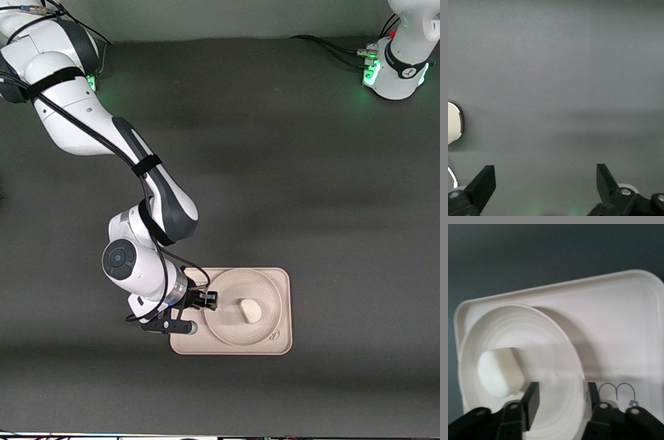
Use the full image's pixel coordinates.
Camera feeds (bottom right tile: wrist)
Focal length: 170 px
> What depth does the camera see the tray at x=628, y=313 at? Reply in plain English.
Along the camera's viewing axis, the tray at x=628, y=313 is 176 millimeters out.
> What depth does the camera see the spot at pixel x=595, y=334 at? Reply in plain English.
Along the camera's viewing axis, the spot at pixel x=595, y=334 is 193 millimeters out.
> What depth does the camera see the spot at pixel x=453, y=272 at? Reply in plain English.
Along the camera's viewing axis, the spot at pixel x=453, y=272 is 286 millimeters out.
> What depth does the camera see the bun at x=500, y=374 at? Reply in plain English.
Along the camera's viewing axis, the bun at x=500, y=374 is 209 millimeters out.
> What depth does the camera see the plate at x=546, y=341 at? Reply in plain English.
Along the camera's viewing axis, the plate at x=546, y=341 is 219 millimeters out.
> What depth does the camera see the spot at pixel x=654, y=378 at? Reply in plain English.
Along the camera's viewing axis, the spot at pixel x=654, y=378 is 167 millimeters out.
